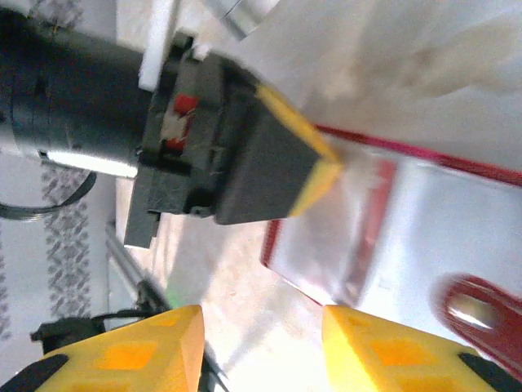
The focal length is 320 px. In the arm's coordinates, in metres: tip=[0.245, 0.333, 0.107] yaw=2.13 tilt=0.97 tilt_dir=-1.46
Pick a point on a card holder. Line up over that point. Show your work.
Card holder: pixel (457, 212)
Spot straight below the gripper: (416, 264)
Offset right in the image ≈ 0.015 m
Offset up in the image ≈ 0.025 m
Image right, in the arm's axes = (cos(yaw), sin(yaw)) = (cos(2.13), sin(2.13)) = (-0.531, 0.848)
Image up, in the arm's axes = (-sin(yaw), cos(yaw)) = (-0.848, -0.531)
Move = offset right × image right + offset up × image up = 0.015 × (-0.531, 0.848) + 0.025 × (-0.848, -0.531) = (-0.029, -0.001) m
Target = tip + move = (0.245, 0.333) + (-0.029, -0.001) = (0.216, 0.332) m
Length of the move = √((-0.029)² + (-0.001)²) = 0.029 m
Lined up already (within 0.02 m)? 0.029 ≥ 0.02, so no
